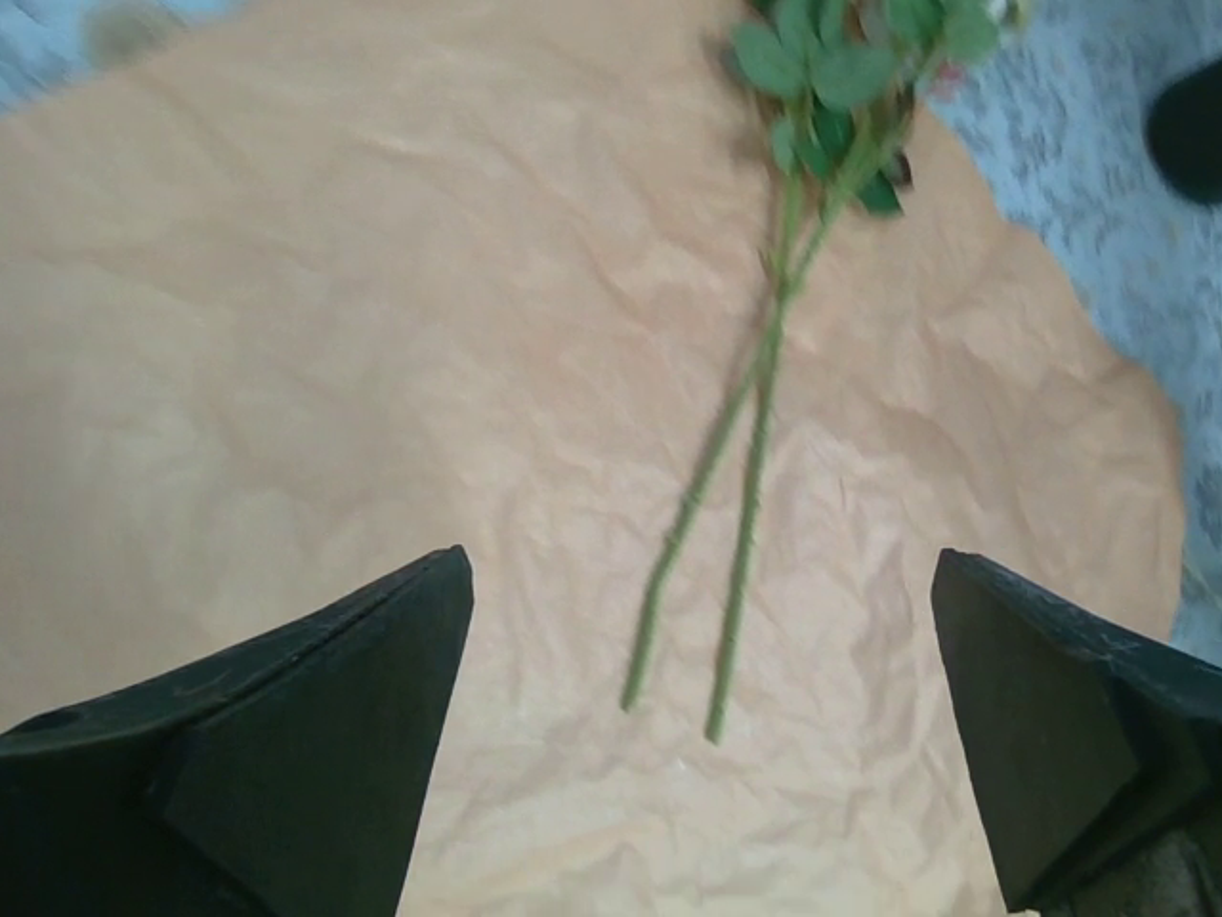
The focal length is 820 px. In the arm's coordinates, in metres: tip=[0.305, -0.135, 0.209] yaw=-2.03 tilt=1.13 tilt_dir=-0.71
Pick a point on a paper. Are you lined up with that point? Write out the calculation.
Paper: pixel (331, 276)
Where the gripper would land if lowered straight down: (476, 601)
Offset right in the picture ≈ -0.062 m
Offset up in the picture ≈ 0.120 m
Picture right, in the arm's axes = (cos(yaw), sin(yaw)) = (cos(-2.03), sin(-2.03)) = (-0.443, -0.896)
Picture up, in the arm's axes = (-sin(yaw), cos(yaw)) = (0.896, -0.443)
Move = offset right × picture right + offset up × picture up = -0.062 × (-0.443, -0.896) + 0.120 × (0.896, -0.443) = (0.135, 0.002) m
Target = tip + move = (0.305, -0.135) + (0.135, 0.002) = (0.440, -0.133) m
Distance to move = √(0.135² + 0.002²) = 0.135 m
Lined up (within 0.02 m)? 0.135 ≥ 0.02, so no
